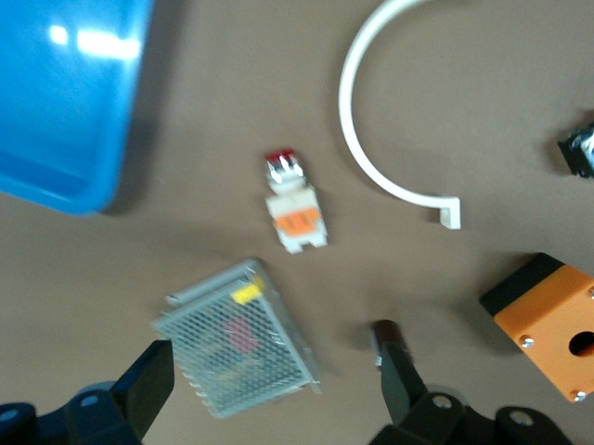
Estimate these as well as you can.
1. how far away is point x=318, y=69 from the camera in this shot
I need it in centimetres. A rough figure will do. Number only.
28
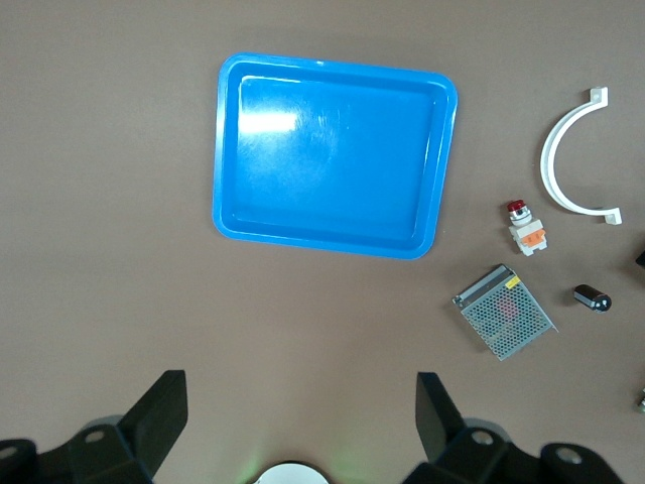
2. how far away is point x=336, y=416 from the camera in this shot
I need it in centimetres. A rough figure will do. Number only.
69
